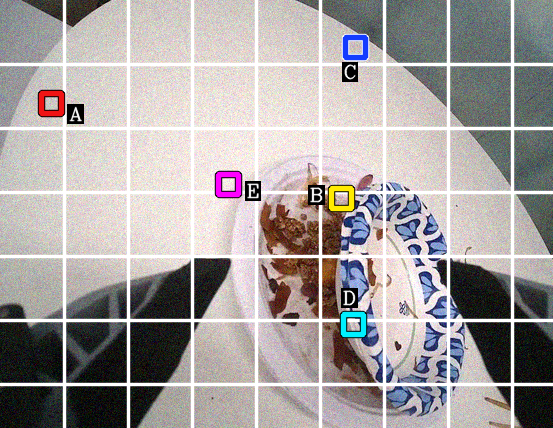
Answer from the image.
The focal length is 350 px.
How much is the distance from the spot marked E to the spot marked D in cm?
around 15.9 centimetres
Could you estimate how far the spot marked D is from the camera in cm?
around 21.0 centimetres
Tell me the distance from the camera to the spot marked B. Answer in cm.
around 36.8 centimetres
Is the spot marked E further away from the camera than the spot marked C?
no
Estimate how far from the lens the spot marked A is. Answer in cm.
around 25.3 centimetres
